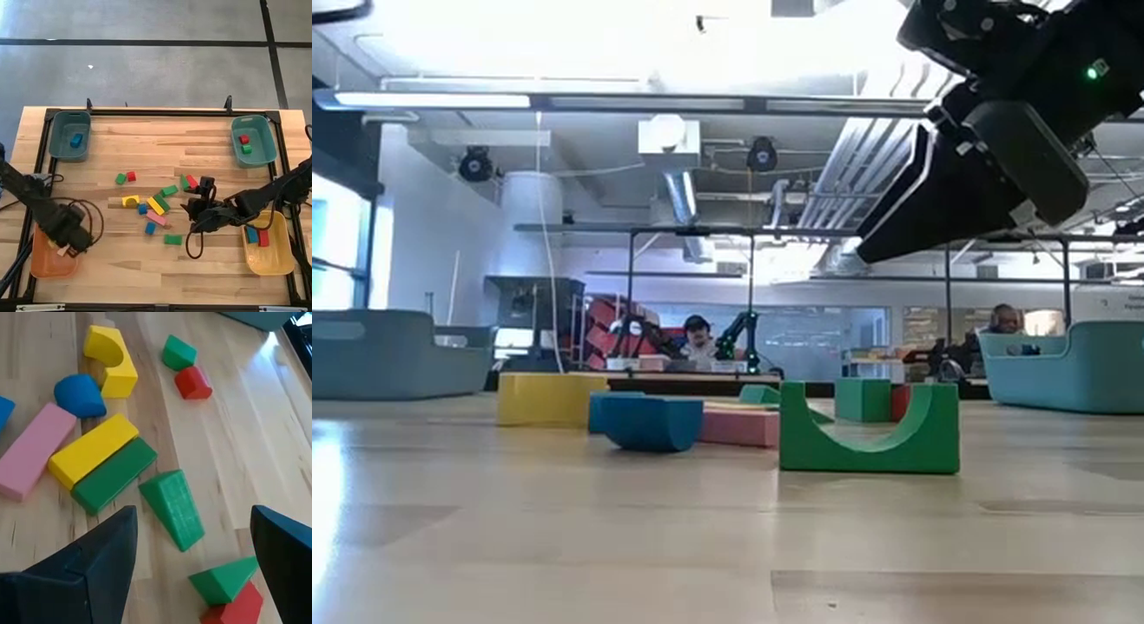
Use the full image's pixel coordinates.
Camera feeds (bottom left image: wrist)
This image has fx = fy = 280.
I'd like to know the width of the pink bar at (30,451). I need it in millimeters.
25
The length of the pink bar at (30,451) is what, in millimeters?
76
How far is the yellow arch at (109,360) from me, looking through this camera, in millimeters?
270
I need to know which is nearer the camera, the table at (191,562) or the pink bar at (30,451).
pink bar
